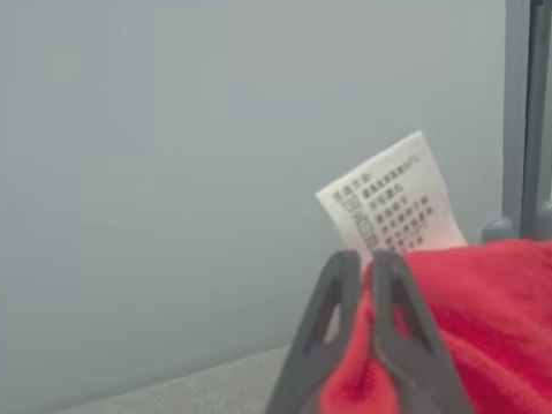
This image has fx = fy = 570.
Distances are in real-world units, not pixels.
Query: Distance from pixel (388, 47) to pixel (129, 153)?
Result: 257 mm.
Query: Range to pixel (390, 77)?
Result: 546 mm.
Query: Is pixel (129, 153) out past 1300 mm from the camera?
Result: No.
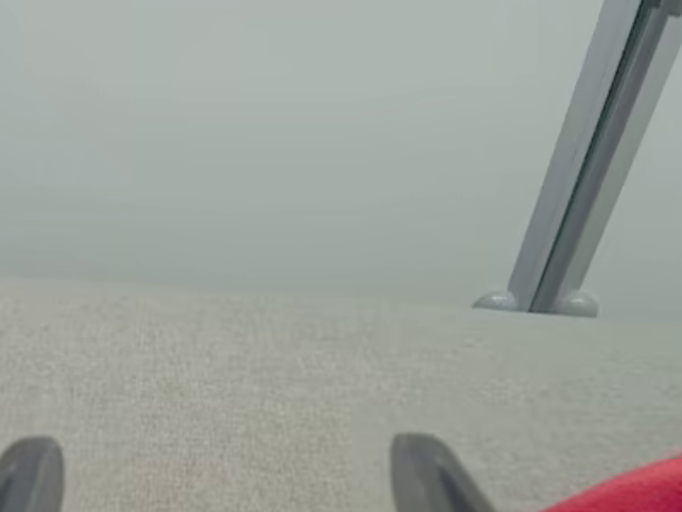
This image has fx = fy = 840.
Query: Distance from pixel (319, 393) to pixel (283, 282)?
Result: 392 mm.
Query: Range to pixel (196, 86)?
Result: 620 mm.
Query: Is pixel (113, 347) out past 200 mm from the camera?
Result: Yes.
